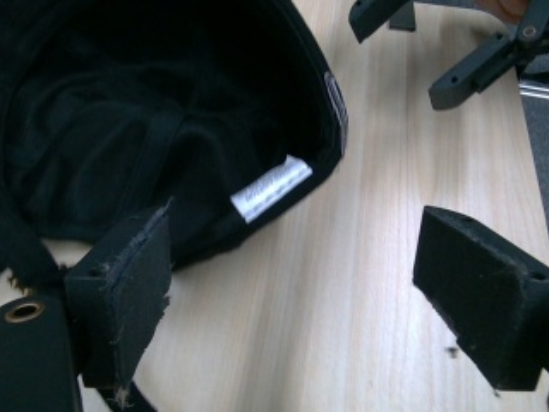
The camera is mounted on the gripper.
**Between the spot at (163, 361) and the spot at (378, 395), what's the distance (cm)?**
About 9.9 centimeters

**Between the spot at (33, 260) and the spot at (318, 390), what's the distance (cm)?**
About 14.9 centimeters

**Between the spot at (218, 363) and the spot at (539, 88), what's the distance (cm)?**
About 142.7 centimeters

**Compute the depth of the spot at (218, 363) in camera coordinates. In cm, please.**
About 17.2 centimeters

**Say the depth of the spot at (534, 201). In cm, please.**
About 22.4 centimeters

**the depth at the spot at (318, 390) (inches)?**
About 6.7 inches

